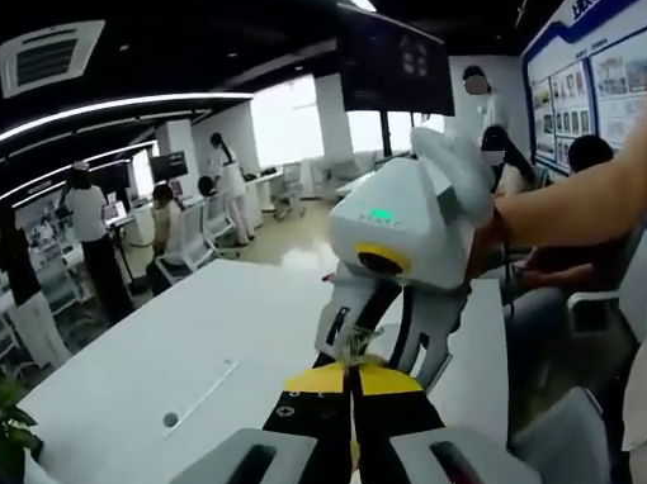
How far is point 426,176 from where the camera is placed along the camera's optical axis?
0.116 meters

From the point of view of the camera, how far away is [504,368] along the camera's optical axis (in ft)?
1.302

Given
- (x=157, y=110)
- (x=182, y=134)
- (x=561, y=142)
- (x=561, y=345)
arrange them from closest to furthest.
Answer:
(x=561, y=345) < (x=561, y=142) < (x=157, y=110) < (x=182, y=134)

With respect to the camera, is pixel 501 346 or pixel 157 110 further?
pixel 157 110

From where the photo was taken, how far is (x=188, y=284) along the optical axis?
3.382 ft

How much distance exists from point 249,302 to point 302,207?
172.77 inches

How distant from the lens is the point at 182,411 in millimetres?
433

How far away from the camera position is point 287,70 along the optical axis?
4417mm

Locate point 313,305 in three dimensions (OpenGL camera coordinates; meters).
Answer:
(-0.029, -0.184, -0.758)

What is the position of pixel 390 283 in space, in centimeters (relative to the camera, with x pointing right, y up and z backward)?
(4.2, -2.7, -16.7)

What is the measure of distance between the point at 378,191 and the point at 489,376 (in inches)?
19.12

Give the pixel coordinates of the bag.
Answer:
(355,343)

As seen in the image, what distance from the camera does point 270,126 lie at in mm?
5308

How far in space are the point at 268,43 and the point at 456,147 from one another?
4330 mm

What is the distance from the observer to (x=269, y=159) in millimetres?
5531

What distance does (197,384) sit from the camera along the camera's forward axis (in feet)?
1.668

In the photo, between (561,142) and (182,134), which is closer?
(561,142)

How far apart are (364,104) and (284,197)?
13.944 ft
